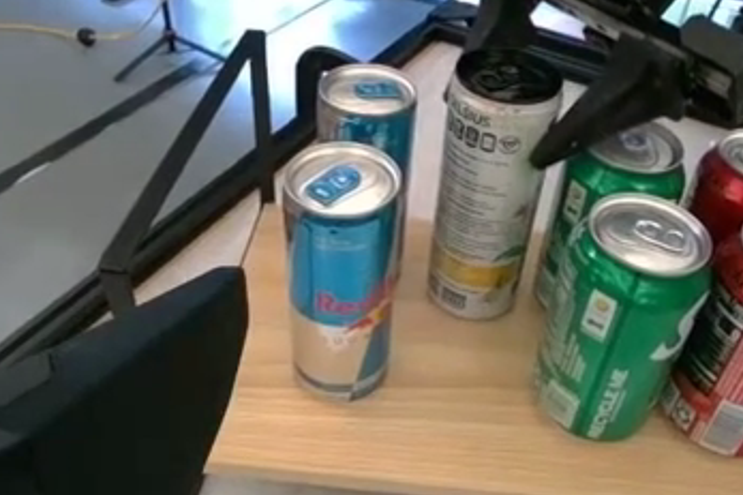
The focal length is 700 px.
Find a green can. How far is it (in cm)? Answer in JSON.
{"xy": [634, 266], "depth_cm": 29.1}
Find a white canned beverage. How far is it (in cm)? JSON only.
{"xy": [506, 84], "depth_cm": 33.8}
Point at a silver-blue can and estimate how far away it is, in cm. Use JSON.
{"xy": [339, 187], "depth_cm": 29.9}
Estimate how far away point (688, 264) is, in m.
0.293
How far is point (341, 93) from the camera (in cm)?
36.1
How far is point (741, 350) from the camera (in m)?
0.310
